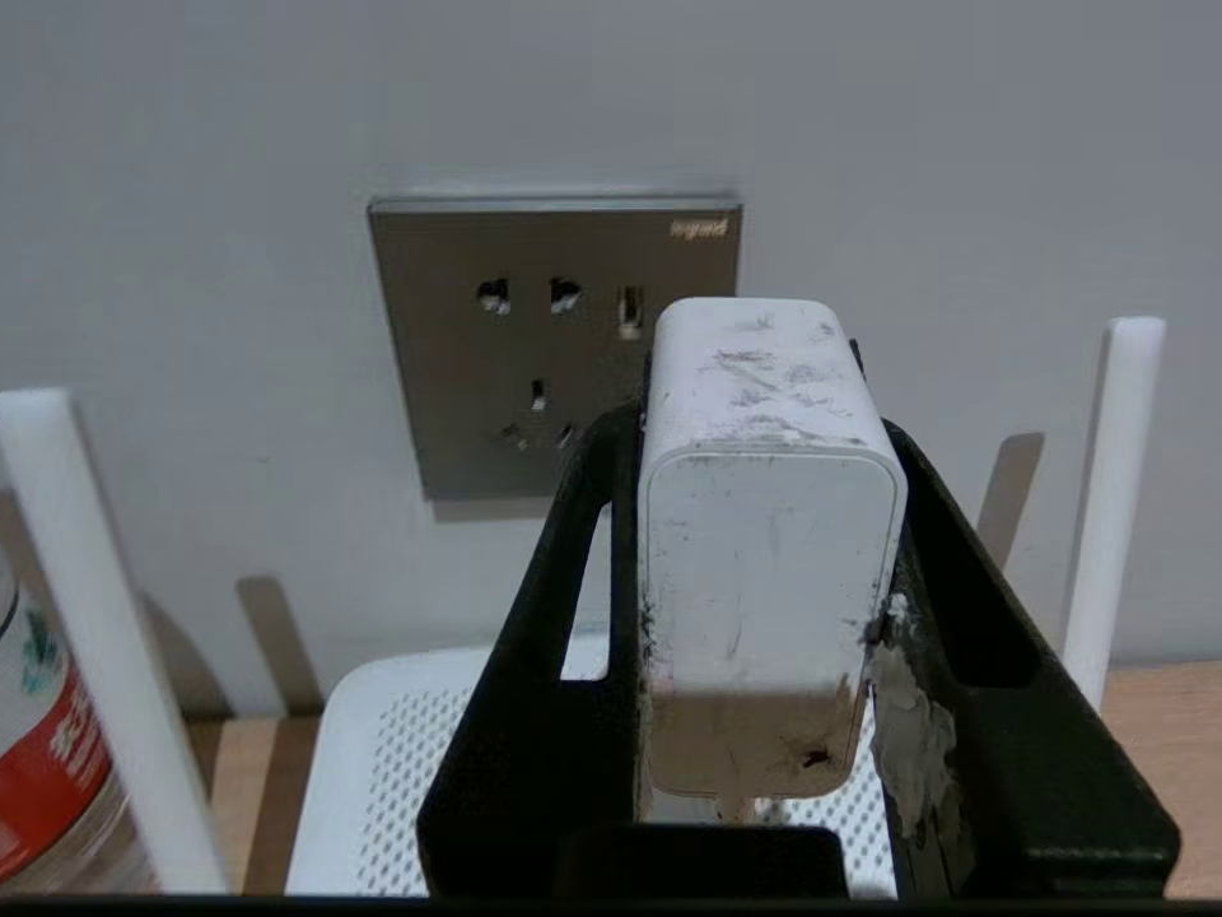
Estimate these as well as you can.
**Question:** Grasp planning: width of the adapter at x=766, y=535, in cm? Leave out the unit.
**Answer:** 2.9

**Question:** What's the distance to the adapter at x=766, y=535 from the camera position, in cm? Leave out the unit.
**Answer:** 9.3

